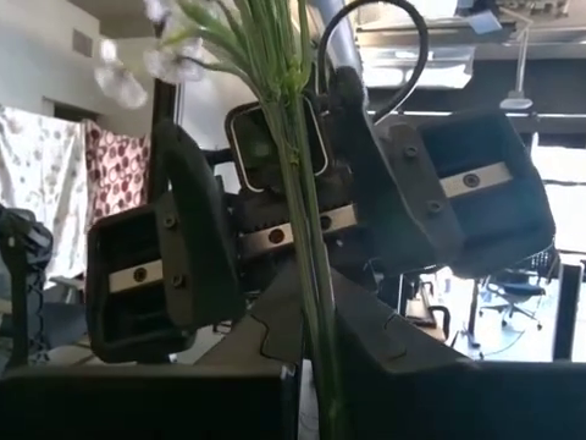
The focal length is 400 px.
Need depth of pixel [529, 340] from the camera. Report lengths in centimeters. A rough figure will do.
371cm
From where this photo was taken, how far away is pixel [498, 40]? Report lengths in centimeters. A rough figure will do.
323cm
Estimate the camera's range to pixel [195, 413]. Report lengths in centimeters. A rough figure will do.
3cm
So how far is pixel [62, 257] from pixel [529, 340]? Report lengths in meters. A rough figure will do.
4.02m
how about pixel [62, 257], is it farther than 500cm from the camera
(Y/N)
N
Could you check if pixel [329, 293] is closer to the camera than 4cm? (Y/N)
N
